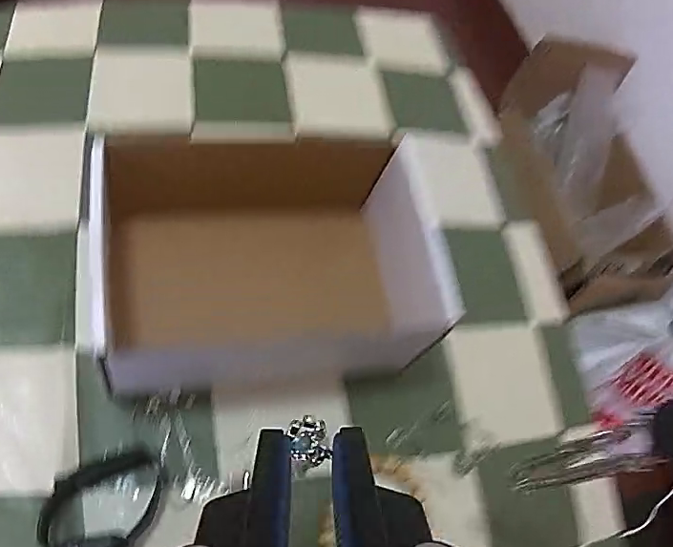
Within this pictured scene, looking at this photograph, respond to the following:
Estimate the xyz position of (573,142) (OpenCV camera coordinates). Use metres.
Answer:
(0.408, -0.225, 0.933)

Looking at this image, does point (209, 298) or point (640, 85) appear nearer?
point (209, 298)

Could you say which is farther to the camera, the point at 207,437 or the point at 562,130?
the point at 562,130

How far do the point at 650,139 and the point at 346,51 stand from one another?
0.706m

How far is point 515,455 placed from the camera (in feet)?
1.147

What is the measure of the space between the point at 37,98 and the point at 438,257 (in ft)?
0.975

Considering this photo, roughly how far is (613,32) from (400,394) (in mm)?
949

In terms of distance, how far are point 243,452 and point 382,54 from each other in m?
0.350

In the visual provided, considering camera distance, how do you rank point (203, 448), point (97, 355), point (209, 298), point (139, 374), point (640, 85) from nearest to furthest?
point (97, 355) → point (139, 374) → point (203, 448) → point (209, 298) → point (640, 85)

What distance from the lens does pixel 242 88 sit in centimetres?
42.1

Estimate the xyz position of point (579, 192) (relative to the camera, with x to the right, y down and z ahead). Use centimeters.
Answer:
(42.8, -14.4, 96.0)

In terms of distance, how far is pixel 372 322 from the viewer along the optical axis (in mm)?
362

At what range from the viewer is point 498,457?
0.346m

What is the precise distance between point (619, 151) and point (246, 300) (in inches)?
33.34

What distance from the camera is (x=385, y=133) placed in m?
0.439

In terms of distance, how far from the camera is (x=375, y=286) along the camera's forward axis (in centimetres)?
37.4

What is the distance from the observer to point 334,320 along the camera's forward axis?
356 mm

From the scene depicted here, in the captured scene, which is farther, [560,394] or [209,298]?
[560,394]

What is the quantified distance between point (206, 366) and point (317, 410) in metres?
0.078

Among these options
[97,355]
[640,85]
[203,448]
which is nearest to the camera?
[97,355]

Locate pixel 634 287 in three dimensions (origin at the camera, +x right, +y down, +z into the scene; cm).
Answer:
(45.0, 1.9, 80.4)

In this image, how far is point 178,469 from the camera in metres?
0.290

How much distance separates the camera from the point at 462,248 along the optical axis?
1.347 ft
